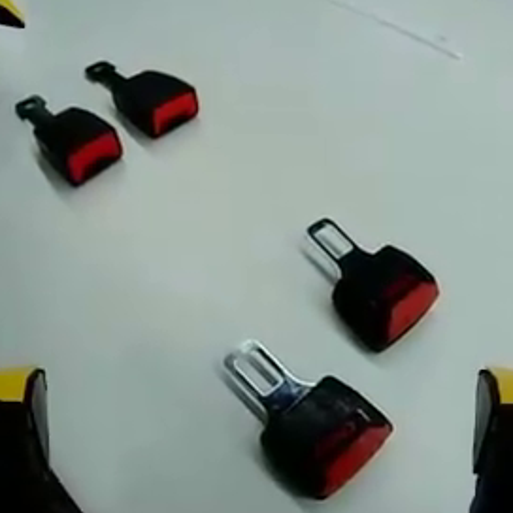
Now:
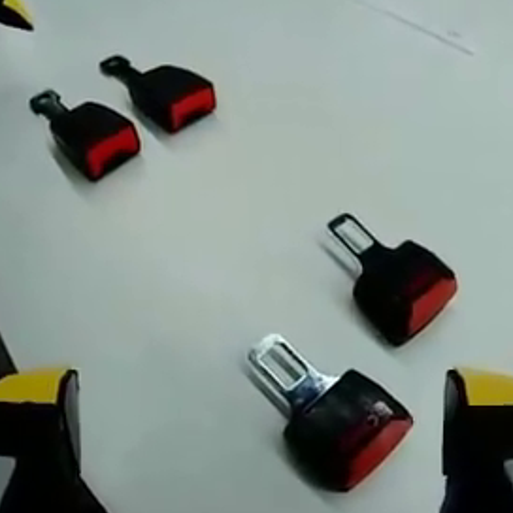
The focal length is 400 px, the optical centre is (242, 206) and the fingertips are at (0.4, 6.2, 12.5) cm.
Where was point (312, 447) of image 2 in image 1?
[288, 454]
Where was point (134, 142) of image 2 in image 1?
[116, 147]
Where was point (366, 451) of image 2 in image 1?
[343, 459]
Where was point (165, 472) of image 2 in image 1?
[143, 479]
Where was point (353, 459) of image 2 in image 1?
[330, 466]
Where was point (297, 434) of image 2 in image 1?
[273, 441]
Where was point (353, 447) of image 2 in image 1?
[330, 455]
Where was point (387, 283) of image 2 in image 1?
[365, 288]
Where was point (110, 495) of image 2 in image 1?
[90, 501]
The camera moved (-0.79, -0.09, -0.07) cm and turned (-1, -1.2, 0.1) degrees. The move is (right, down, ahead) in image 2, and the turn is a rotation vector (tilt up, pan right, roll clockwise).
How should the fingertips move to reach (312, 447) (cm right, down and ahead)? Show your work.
In image 1: (288, 454)
Lens distortion: too large to triangulate
Depth ≈ 16.3 cm
Right of the camera ≈ 3.3 cm
Down from the camera ≈ 11.4 cm
Offset = (right, down, depth) − fingertips = (3.3, 11.4, 16.3) − (0.4, 6.2, 12.5) = (2.9, 5.2, 3.8) cm
Would the fingertips close on that exact spot? no
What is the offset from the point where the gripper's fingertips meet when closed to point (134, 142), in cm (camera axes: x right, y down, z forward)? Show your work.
In image 1: (116, 147)
Lens distortion: small
With the camera's turn undone = (116, 147) rotated by (1, 1.2, -0.1) degrees = (125, 140)
Shift in x = 125 − 134 = -9 px, too small to triangulate
Depth ≈ 30.8 cm
Right of the camera ≈ -8.5 cm
Down from the camera ≈ -5.1 cm
Offset = (right, down, depth) − fingertips = (-8.5, -5.1, 30.8) − (0.4, 6.2, 12.5) = (-8.9, -11.3, 18.3) cm
Would the fingertips close on that exact spot? no
